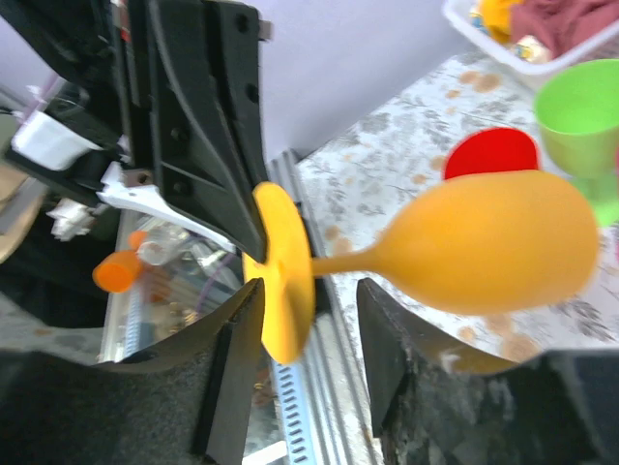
<question>Checking: how far is the point at (591,59) from my camera right now (millimetres)? No need to be exact.</question>
<answer>437</answer>
<question>Checking: how far is the point at (368,14) from my camera right now (millimetres)? No need to be exact.</question>
<answer>652</answer>
<question>Checking: how far is the point at (561,153) from my camera right now (millimetres)? No need to be exact.</question>
<answer>336</answer>
<question>Checking: how far is the point at (467,69) from my camera right now (millimetres)? No need to be exact.</question>
<answer>643</answer>
<question>Checking: how far is the point at (435,350) from my camera right now (millimetres)? No need to be exact.</question>
<answer>78</answer>
<question>Checking: how far is the point at (185,420) from my camera right now (millimetres)? No need to be exact.</question>
<answer>61</answer>
<question>How far is the point at (185,420) away from the point at (591,59) (millimetres)? No need to be exact.</question>
<answer>562</answer>
